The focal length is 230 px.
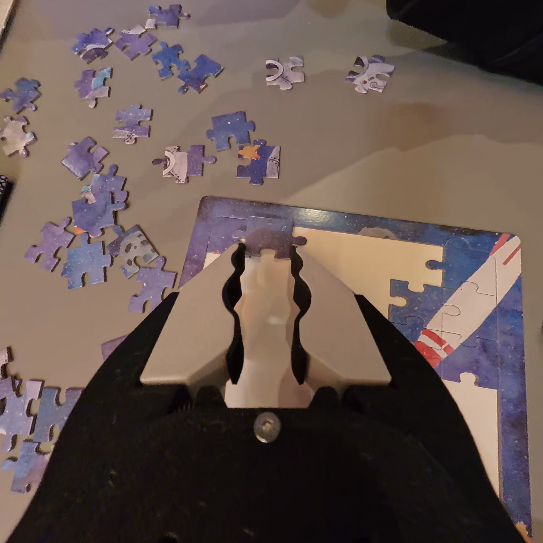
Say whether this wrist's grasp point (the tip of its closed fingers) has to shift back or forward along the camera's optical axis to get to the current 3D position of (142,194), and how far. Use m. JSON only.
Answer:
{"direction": "forward", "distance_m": 0.025}

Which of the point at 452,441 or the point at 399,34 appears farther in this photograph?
the point at 399,34

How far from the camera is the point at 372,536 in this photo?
0.037 meters

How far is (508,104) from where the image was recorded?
0.169m

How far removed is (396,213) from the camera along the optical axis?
0.158 meters

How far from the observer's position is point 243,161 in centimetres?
17.6

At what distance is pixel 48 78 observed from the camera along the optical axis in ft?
0.685

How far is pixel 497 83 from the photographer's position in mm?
174

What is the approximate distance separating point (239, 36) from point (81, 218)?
0.681 feet

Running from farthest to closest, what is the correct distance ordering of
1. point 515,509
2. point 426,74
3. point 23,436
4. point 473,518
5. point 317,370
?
point 426,74 > point 23,436 > point 515,509 > point 317,370 > point 473,518

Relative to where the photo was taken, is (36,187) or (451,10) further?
(36,187)

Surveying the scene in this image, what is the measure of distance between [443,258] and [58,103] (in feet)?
1.105

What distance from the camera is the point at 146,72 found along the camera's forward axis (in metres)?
0.202

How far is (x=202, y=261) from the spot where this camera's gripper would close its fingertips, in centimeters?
5.0

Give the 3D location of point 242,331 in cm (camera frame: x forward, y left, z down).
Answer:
(14.9, 1.9, 3.9)

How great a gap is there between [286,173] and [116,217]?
0.443 feet

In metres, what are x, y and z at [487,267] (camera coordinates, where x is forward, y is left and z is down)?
(0.146, -0.138, -0.003)

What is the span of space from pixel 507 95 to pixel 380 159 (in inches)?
4.25

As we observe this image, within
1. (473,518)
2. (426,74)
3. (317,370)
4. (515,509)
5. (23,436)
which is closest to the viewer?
(473,518)

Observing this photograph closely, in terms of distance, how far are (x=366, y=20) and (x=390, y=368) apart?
0.916ft

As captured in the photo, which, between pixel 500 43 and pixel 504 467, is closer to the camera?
pixel 504 467

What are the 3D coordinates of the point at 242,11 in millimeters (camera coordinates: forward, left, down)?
(208, 26, -238)

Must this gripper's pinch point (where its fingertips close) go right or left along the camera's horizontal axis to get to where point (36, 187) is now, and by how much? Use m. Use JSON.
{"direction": "left", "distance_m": 0.191}

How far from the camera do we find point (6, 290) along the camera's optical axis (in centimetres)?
16.8

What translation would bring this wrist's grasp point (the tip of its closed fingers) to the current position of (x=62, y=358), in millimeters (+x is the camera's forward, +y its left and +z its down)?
(2, 142, 73)

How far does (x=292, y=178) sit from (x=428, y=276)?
0.378 ft

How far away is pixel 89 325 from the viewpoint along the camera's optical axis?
15.8 centimetres
